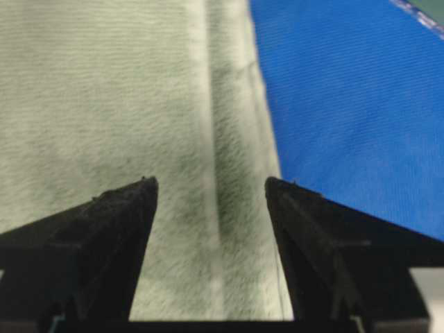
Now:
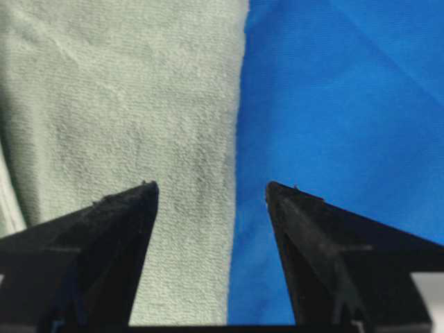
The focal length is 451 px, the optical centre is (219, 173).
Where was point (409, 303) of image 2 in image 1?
on the gripper
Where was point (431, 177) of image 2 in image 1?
hidden
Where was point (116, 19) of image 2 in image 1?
out of view
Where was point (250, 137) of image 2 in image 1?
out of view
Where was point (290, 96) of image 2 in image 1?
out of view
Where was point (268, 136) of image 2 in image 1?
out of view
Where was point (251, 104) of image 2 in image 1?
out of view
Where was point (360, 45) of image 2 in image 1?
out of view
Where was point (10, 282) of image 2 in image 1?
on the gripper
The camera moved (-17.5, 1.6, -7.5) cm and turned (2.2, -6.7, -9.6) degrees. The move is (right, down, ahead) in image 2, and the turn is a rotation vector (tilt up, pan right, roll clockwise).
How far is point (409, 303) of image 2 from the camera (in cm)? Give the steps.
In image 1: it moves with the camera, so can't triangulate
Estimated depth: about 7.8 cm
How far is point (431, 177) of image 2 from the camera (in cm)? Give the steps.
In image 1: hidden, so can't triangulate
Estimated depth: about 28.3 cm
